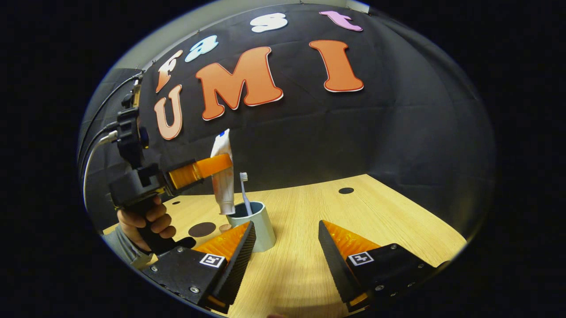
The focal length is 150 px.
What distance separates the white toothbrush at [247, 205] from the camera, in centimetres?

24.4

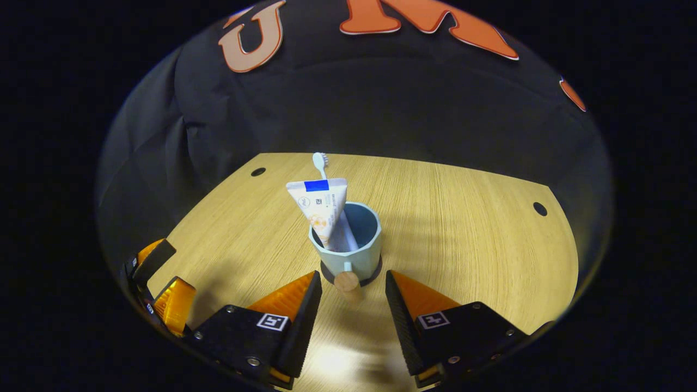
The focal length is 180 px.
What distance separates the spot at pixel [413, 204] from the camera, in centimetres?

33.9

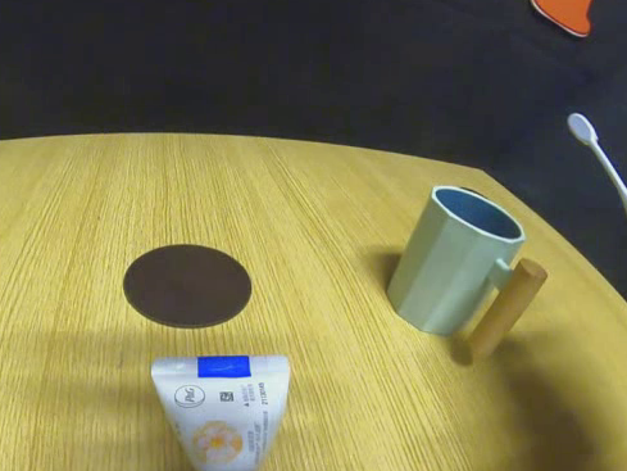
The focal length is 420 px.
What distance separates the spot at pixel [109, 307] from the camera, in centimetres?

24.6

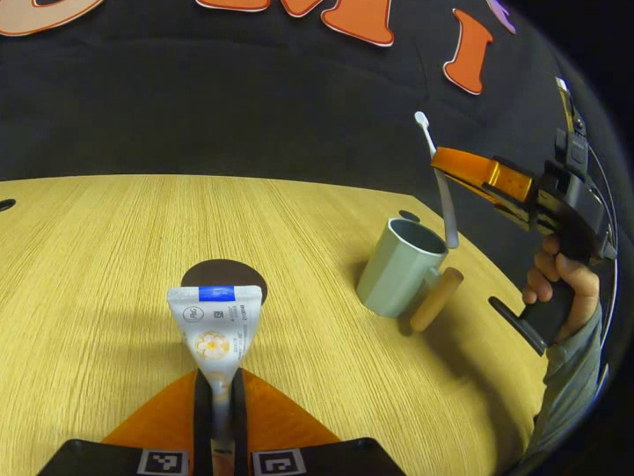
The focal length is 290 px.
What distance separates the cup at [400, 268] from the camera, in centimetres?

29.2

